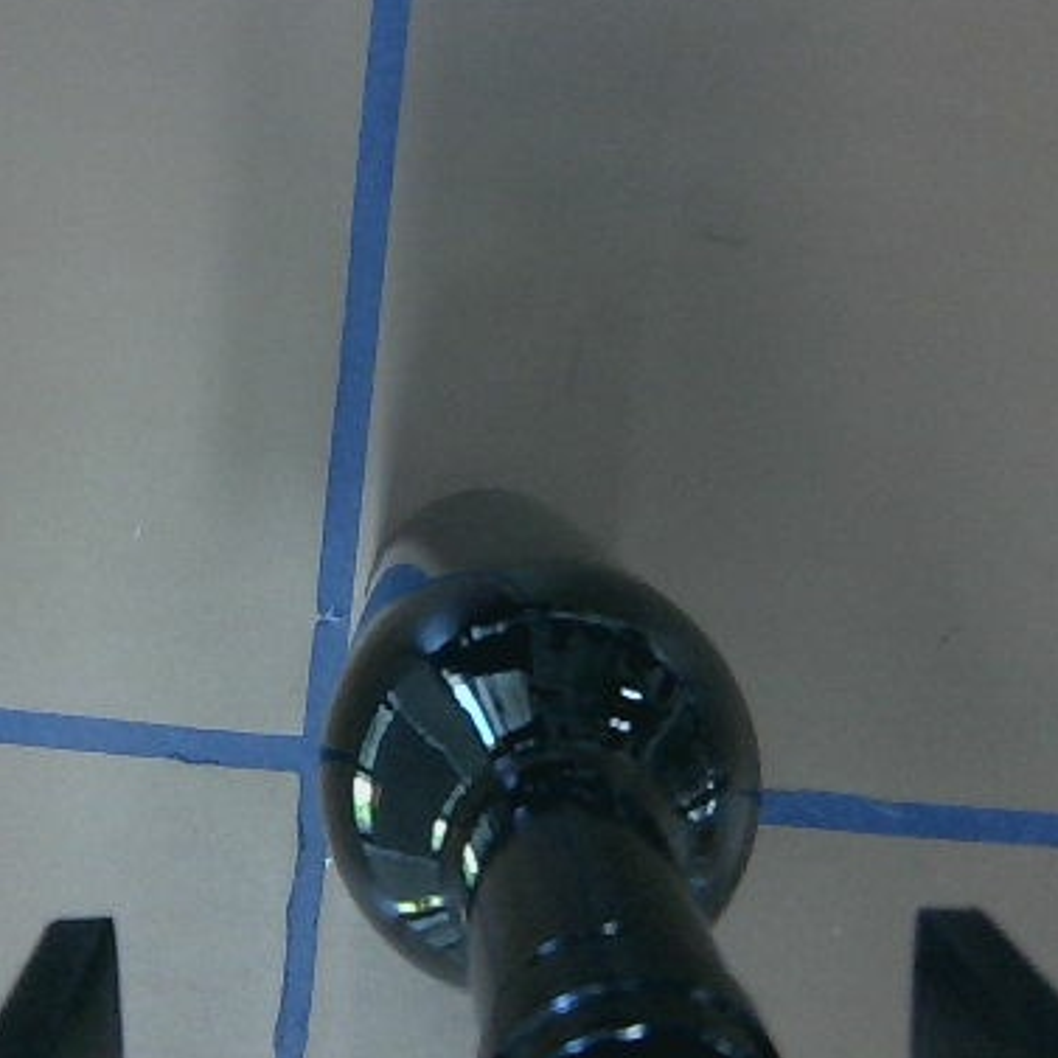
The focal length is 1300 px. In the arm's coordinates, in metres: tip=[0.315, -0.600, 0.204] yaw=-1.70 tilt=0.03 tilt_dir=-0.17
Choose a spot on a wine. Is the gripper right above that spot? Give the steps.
Wine: at (526, 742)
Where the gripper would land: (506, 944)
Gap right in the image ≈ 0.006 m
Gap up in the image ≈ 0.017 m
Image right, in the arm's axes = (cos(yaw), sin(yaw)) = (cos(-1.70), sin(-1.70)) = (-0.129, -0.992)
Image up, in the arm's axes = (-sin(yaw), cos(yaw)) = (0.992, -0.129)
Move = gap right * image right + gap up * image up = 0.006 * (-0.129, -0.992) + 0.017 * (0.992, -0.129) = (0.016, -0.008) m
Target = tip + move = (0.315, -0.600) + (0.016, -0.008) = (0.331, -0.608) m
Distance to move = sqrt(0.016^2 + (-0.008)^2) = 0.018 m
Lined up (within 0.02 m)? 0.018 < 0.02, so yes
